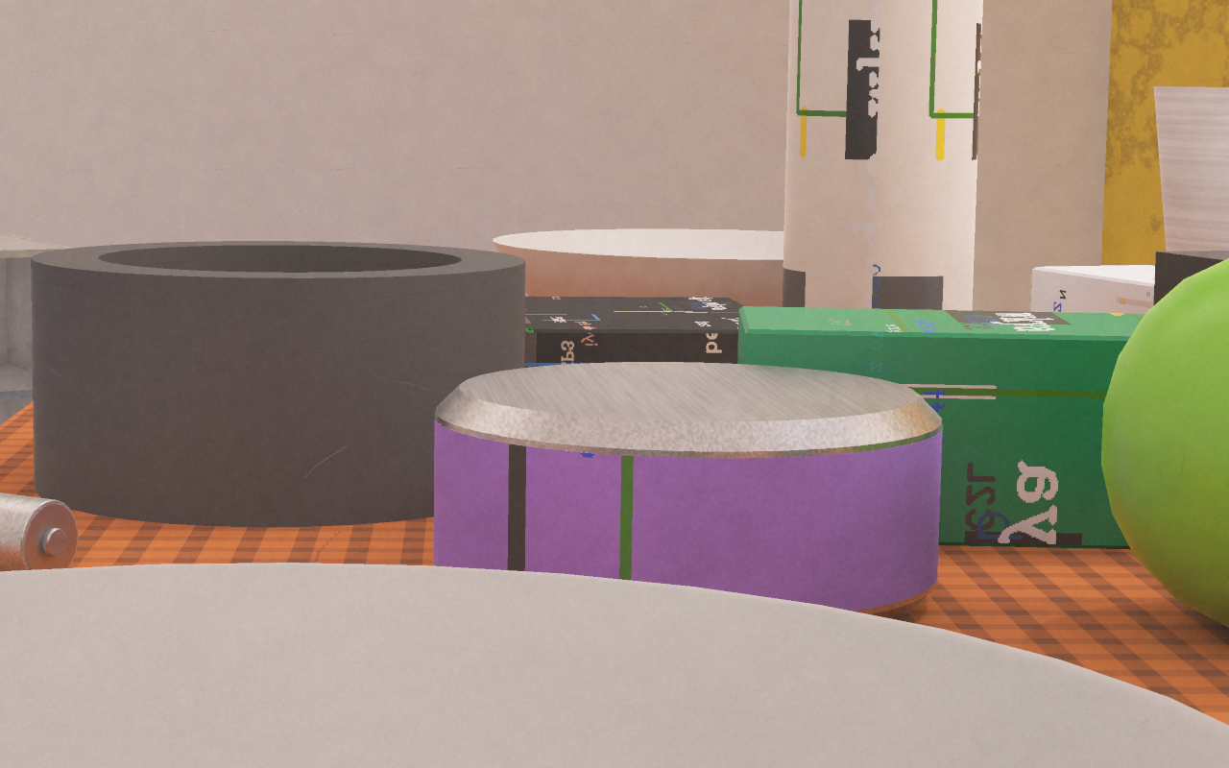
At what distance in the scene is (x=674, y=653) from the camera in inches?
11.02

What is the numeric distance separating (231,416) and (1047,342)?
6.09 inches

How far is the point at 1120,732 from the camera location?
0.238 m

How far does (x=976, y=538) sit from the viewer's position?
1.473 feet

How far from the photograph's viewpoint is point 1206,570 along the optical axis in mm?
360

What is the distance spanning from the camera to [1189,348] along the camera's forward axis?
0.360 metres

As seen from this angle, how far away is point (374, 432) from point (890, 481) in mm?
126

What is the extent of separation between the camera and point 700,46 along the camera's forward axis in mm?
3473

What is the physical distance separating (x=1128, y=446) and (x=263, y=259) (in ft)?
0.776

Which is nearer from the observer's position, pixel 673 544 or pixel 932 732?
pixel 932 732

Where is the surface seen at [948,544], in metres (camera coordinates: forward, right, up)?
(0.450, 0.063, -0.030)

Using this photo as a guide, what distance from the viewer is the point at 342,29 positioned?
318.6 centimetres

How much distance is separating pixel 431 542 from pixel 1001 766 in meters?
0.215

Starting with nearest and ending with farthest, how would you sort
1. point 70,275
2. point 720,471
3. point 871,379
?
point 720,471 < point 871,379 < point 70,275

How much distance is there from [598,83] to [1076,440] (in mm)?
2983

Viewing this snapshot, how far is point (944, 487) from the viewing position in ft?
1.469

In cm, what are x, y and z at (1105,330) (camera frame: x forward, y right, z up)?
(45.4, 9.4, 1.0)

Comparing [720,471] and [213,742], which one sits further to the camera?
[720,471]

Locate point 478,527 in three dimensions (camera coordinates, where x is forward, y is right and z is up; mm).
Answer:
(376, -21, -23)

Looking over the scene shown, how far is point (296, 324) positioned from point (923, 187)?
240 mm

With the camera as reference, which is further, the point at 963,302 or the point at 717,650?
the point at 963,302

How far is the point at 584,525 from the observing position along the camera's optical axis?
363 mm

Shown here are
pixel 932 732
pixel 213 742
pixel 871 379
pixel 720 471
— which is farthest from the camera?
pixel 871 379
